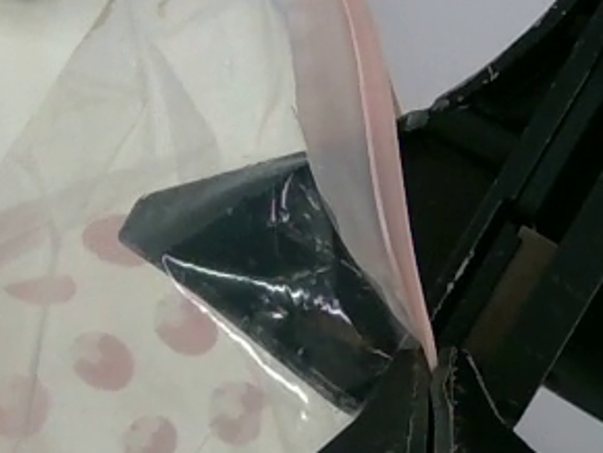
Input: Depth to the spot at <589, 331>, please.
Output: 15.3 cm
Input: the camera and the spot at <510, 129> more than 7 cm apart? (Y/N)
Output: Y
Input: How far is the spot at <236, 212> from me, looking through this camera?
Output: 18.5 cm
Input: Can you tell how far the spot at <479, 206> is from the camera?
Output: 15.6 cm
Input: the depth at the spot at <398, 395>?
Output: 11.7 cm
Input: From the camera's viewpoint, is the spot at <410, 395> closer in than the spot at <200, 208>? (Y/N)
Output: Y
